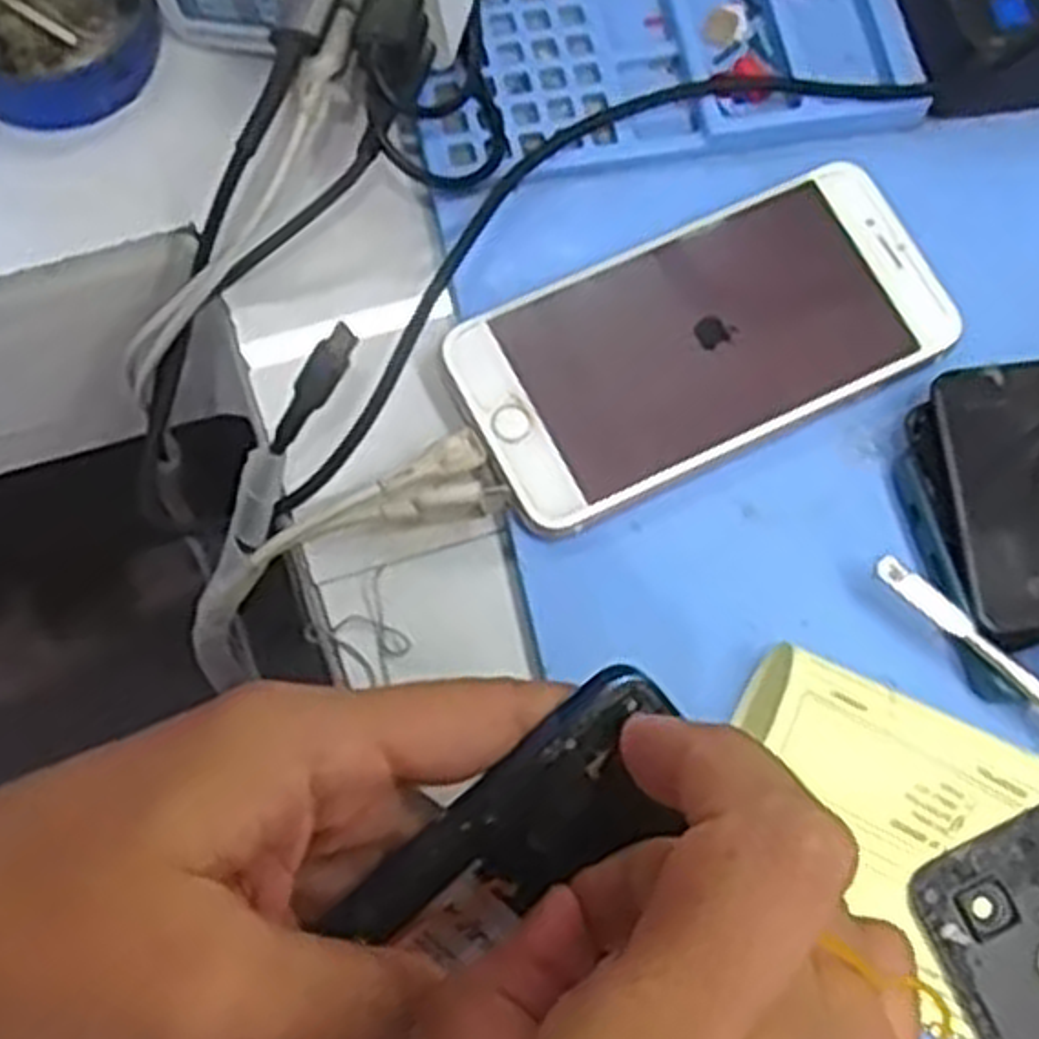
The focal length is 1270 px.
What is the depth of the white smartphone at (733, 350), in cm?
35.2
